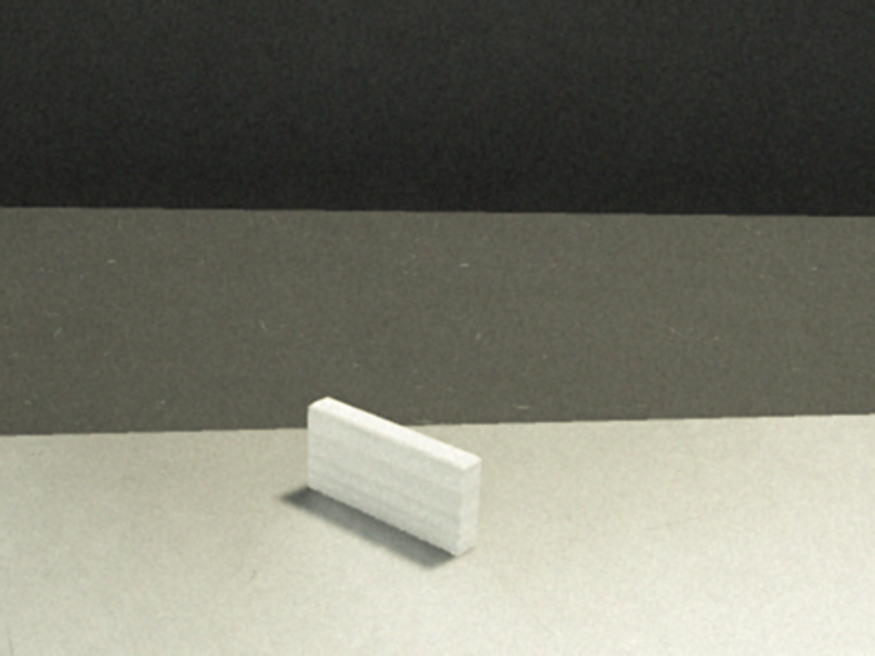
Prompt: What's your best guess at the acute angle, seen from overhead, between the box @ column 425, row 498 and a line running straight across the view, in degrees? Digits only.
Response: 39

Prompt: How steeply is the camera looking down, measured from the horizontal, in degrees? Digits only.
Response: 20

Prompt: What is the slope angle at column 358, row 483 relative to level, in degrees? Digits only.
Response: 90

